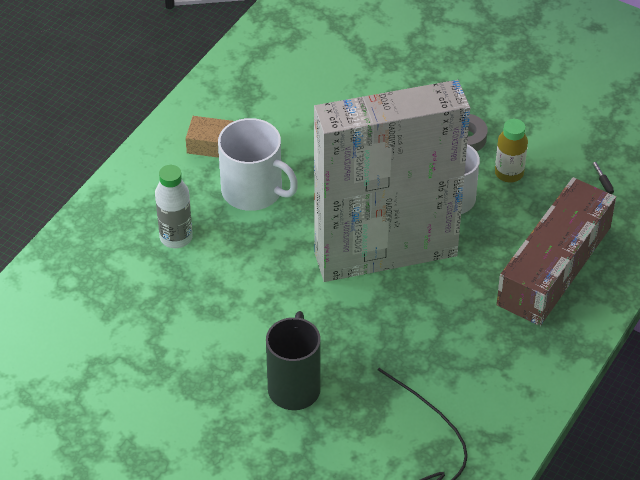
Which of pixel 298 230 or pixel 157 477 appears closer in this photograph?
pixel 157 477

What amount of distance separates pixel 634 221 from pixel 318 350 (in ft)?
1.801

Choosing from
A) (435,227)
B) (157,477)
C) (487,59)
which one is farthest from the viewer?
(487,59)

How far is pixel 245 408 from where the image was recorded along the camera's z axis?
2.337 meters

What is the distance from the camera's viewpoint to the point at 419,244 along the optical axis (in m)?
2.463

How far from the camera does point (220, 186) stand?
2590mm

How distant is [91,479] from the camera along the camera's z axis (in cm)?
226.6

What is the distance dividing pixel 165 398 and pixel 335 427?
0.226 m

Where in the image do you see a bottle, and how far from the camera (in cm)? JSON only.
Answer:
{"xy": [173, 208], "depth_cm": 245.1}

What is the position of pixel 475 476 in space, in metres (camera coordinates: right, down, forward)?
(0.196, 0.298, 2.268)

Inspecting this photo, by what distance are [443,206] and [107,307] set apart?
0.476 meters

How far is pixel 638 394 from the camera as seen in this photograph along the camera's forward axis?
3282 millimetres

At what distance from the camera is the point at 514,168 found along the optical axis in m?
2.572

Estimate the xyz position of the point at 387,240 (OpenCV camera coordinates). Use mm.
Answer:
(91, 1, 2440)

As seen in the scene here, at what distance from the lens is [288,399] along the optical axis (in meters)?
2.318

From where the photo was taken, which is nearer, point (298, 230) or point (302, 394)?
point (302, 394)

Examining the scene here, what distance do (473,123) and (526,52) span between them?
0.195m

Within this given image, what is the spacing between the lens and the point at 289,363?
225.8 cm
